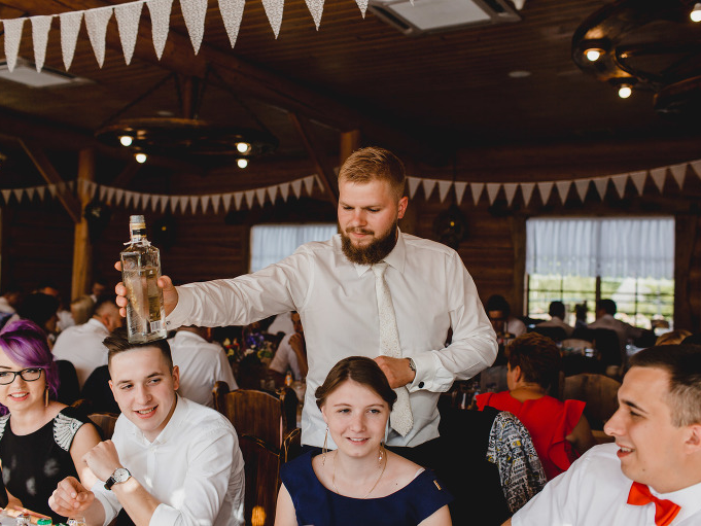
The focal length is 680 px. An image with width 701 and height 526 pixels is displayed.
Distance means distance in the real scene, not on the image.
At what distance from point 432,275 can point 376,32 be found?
13.1ft

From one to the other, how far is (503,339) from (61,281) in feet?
34.1

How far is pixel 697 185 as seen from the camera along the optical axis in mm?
9593

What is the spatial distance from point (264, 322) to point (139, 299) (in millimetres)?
9496

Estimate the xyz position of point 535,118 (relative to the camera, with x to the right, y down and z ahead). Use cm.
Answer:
(243, -189, 891)

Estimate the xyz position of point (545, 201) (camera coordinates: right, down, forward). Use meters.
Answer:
(2.76, -0.88, 9.66)

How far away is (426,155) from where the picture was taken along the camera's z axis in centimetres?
1027

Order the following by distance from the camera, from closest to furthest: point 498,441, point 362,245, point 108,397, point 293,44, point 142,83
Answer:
point 362,245 → point 498,441 → point 108,397 → point 293,44 → point 142,83

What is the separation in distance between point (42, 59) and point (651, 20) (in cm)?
308

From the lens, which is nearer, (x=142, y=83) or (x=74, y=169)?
(x=142, y=83)

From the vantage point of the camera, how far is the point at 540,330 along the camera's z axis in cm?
770

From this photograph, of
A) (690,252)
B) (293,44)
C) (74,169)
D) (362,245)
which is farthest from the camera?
(74,169)

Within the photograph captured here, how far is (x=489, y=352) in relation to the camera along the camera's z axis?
2246 mm

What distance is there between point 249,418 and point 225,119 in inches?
273

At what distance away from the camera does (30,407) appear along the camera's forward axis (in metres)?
2.64

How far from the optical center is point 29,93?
28.2 feet

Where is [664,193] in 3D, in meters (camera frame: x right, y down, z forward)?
(4.53, -1.01, 9.80)

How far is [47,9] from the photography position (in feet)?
14.7

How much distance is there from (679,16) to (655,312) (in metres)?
7.60

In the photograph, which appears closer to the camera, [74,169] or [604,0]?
[604,0]

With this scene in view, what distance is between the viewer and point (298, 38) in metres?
6.02

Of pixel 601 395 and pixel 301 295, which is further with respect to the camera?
pixel 601 395

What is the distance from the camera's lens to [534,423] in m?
3.09
